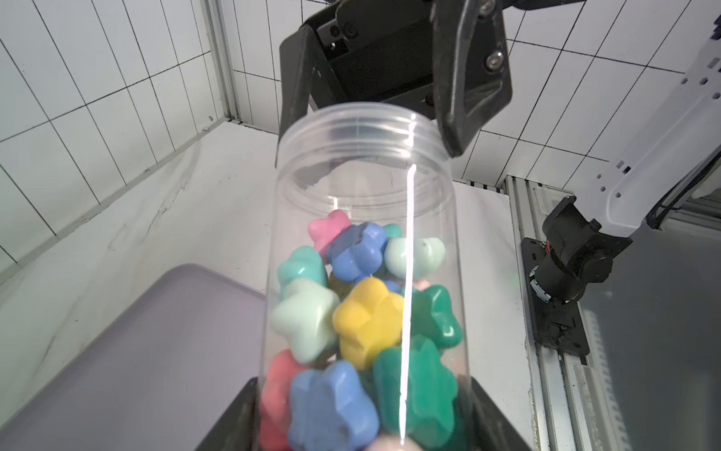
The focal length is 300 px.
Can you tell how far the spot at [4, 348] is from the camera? 33.4 cm.
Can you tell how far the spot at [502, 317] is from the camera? 44.3 cm.
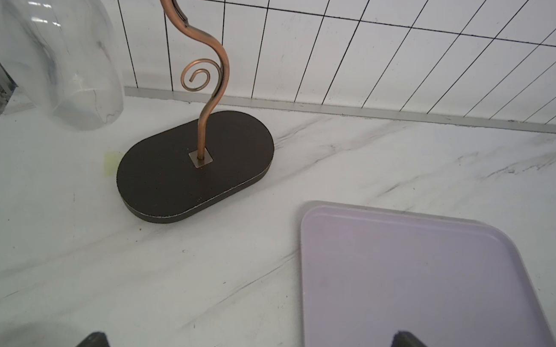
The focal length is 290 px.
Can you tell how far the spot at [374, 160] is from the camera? 46.6 cm.
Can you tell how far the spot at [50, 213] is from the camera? 29.7 cm.
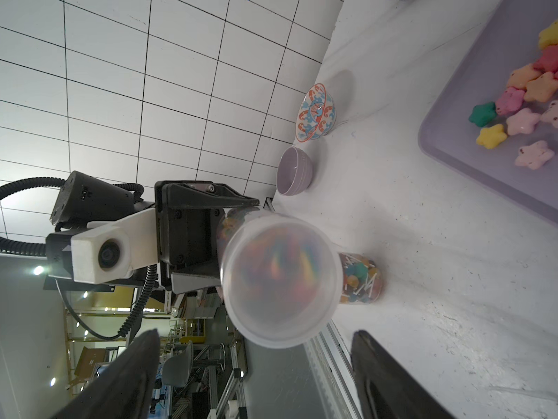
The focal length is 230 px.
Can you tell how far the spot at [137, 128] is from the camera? 60.3 cm.
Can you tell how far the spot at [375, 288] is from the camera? 36.6 cm.
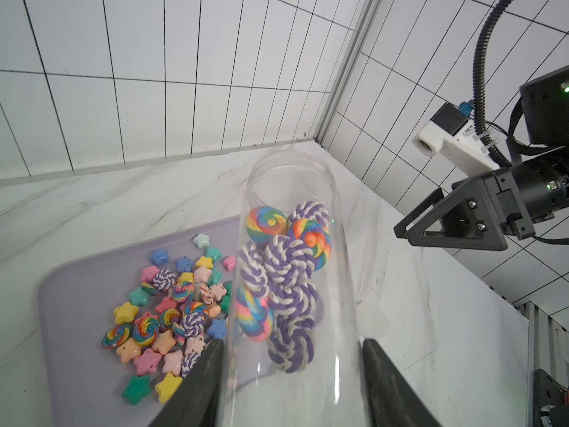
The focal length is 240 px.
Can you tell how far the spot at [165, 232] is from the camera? 37.0 cm.
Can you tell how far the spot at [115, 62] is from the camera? 36.8 cm.
